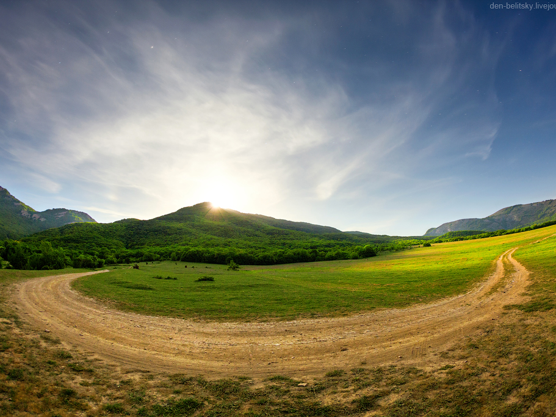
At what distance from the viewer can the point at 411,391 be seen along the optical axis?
27.7 ft

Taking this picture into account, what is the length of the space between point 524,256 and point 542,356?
43.3 metres

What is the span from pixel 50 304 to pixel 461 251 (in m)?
92.6

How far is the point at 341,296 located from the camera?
25.3 m

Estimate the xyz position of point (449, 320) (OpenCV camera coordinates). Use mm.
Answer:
(12490, 8242, 15580)

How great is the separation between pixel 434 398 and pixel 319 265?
6852cm

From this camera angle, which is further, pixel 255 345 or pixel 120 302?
pixel 120 302

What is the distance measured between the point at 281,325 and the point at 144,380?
31.3 ft

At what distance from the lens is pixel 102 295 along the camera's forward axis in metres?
25.0

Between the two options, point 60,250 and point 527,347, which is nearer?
point 527,347

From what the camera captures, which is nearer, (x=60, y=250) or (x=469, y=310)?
(x=469, y=310)

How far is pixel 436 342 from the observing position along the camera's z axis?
12.5 meters

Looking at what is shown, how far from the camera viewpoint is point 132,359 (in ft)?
38.2

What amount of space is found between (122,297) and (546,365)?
1296 inches

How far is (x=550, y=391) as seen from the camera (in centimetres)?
751

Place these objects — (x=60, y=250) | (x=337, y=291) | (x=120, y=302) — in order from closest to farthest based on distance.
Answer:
(x=120, y=302), (x=337, y=291), (x=60, y=250)

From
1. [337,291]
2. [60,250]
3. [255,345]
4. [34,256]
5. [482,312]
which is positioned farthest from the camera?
[60,250]

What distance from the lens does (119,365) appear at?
36.3 ft

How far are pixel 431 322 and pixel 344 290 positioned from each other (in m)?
13.7

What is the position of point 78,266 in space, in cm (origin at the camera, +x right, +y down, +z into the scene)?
(-5509, 1639, 6103)

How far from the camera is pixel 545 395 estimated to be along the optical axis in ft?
24.1

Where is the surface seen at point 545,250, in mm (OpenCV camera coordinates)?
(46762, 7547, 37195)

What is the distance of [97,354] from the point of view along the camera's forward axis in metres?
12.0
